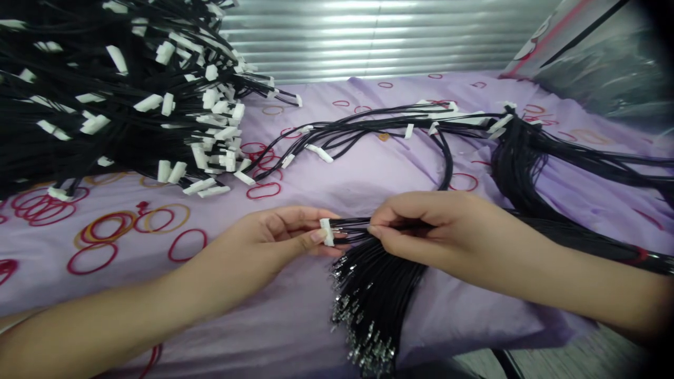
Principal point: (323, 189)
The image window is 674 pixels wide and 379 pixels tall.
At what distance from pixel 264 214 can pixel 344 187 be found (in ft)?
0.356

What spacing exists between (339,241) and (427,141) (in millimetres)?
252

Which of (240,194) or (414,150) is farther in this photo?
(414,150)

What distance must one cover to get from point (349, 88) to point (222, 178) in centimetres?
38.6

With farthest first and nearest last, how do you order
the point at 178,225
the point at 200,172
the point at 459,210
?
the point at 200,172, the point at 178,225, the point at 459,210

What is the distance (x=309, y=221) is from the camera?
157 mm

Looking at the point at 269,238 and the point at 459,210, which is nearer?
the point at 459,210

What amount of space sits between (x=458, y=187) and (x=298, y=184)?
203mm

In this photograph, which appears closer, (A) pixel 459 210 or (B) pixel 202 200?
(A) pixel 459 210

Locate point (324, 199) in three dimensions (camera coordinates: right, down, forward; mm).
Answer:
(1, 16, 194)

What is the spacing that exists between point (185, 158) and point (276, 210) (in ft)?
0.530

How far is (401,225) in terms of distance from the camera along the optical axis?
13.0 cm

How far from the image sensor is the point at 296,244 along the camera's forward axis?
125 mm

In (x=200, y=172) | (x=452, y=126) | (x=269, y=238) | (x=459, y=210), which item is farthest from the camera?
(x=452, y=126)

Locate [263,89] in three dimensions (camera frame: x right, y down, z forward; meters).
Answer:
(-0.103, -0.226, 0.281)

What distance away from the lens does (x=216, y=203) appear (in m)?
0.194

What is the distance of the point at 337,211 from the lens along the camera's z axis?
0.183 m

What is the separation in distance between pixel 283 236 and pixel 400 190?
0.151 metres

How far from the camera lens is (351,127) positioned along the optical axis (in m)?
0.285

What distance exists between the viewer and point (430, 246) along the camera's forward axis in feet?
0.330

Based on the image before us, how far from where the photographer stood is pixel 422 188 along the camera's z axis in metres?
0.206

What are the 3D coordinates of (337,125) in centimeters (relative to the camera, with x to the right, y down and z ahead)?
(2.4, -14.5, 28.5)

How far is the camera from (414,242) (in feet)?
0.348
